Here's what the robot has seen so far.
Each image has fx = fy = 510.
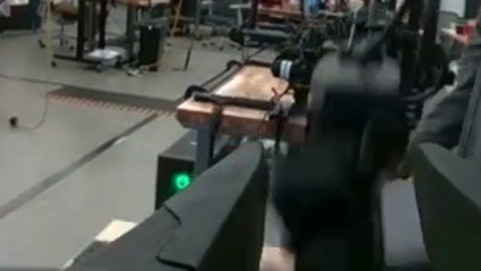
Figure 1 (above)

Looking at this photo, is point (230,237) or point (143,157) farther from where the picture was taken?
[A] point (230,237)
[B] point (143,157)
[B]
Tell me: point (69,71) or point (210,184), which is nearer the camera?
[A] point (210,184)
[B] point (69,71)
[A]
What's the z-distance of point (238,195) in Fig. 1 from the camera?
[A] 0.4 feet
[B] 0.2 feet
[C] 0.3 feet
[C]
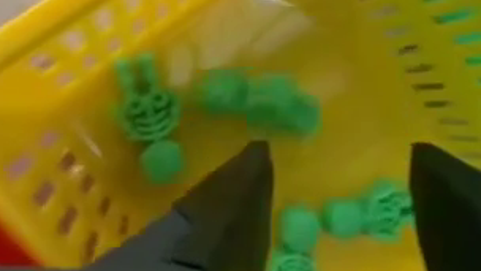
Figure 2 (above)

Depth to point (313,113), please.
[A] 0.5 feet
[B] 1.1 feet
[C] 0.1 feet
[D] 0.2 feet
[A]
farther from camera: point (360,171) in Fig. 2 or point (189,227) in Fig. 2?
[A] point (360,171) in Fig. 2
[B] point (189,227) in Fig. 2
[A]
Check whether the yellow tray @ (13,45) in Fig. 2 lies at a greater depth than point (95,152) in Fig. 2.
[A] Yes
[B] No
[B]
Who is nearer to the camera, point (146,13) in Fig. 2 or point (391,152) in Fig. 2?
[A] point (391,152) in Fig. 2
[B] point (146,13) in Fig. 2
[B]
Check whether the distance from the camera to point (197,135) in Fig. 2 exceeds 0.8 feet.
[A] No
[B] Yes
[A]
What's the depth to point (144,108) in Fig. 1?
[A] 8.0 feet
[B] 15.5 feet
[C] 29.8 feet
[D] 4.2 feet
[B]
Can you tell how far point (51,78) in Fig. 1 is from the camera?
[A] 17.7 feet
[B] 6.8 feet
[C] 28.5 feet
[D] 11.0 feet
[A]
